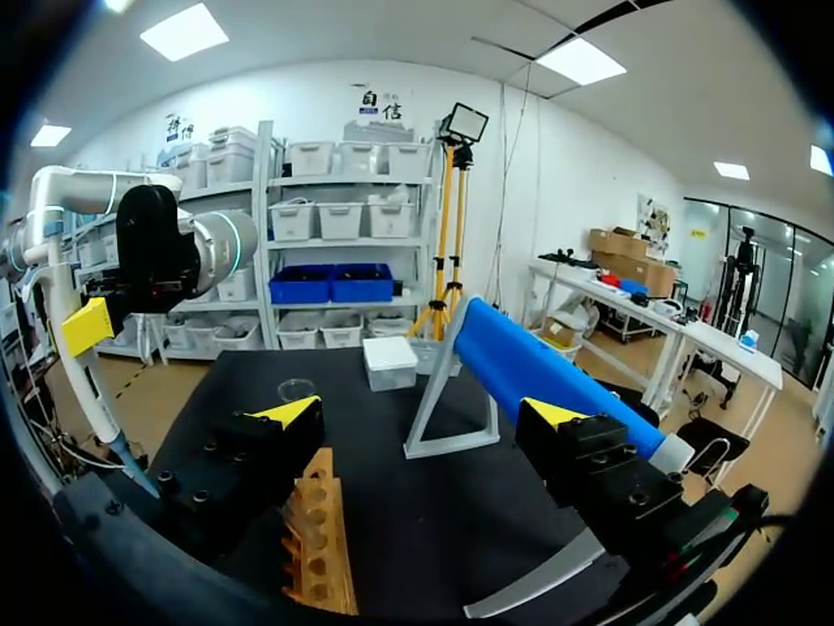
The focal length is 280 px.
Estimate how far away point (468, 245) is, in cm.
249.2
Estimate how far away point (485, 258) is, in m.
2.574
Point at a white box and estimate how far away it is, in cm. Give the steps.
Position in the image: (388, 357)
Endpoints: (366, 366), (417, 361)
Size in pixels = sqrt((417 - 366)^2 + (366 - 361)^2) = 51 px
True size: about 10.9 cm
Distance = focal length * true size / size in pixels = 280 * 10.9 / 51 = 59.8 cm
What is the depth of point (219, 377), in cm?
52.7
